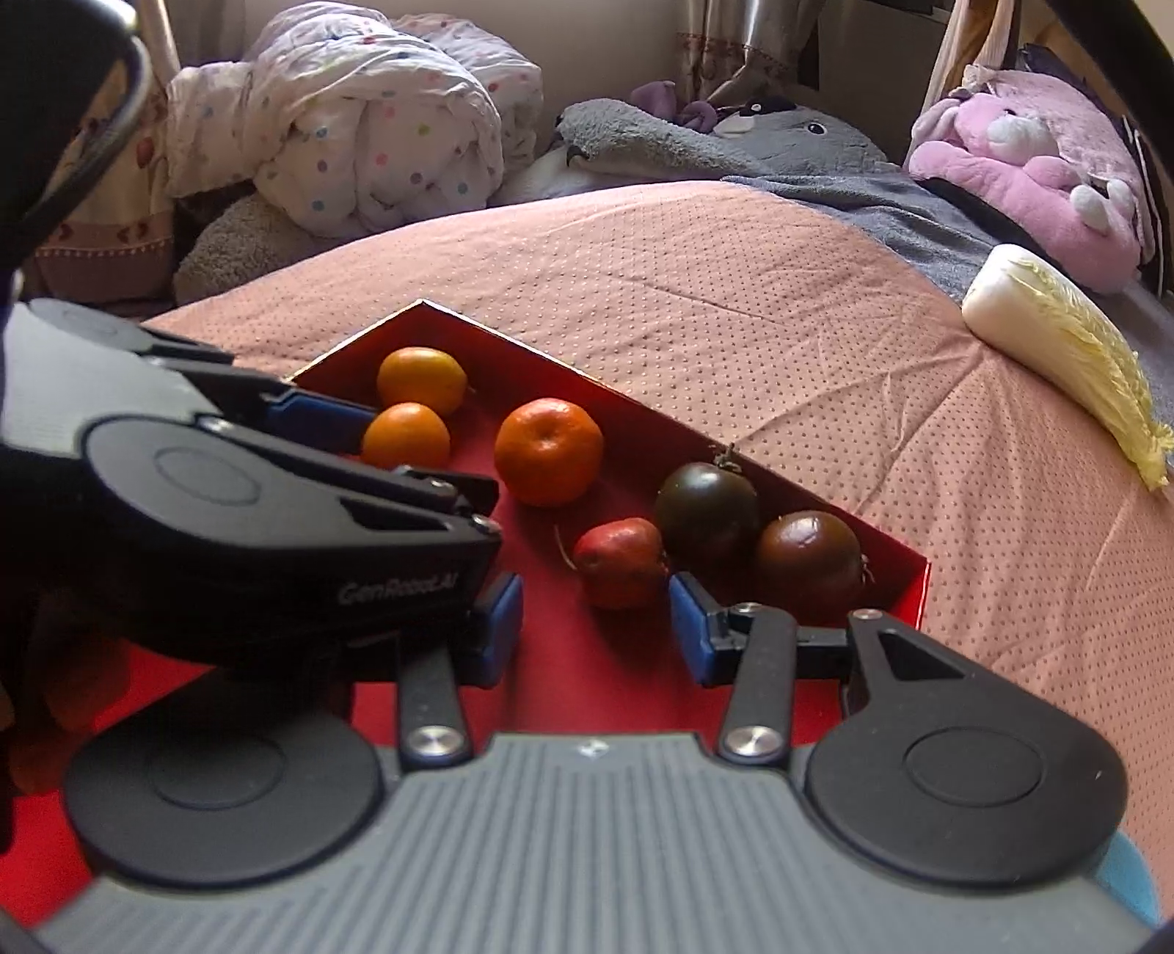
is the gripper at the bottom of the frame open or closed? It's open, with a gap between its blue-tipped fingers.
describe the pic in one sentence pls A gripper reaches into a red box of small orange, red and dark round produce on a peach dotted bedspread, with another gripper at the left and plush toys and a bundled polka-dot quilt behind.
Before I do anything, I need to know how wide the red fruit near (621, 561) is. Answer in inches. ~1.1 inches
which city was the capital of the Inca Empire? Cusco
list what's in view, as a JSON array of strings ["grippers", "red box", "orange fruits", "red fruit", "dark round tomato-like produce", "napa cabbage", "peach dotted bedspread", "polka-dot quilt", "gray plush toy", "pink plush toy", "curtains"]
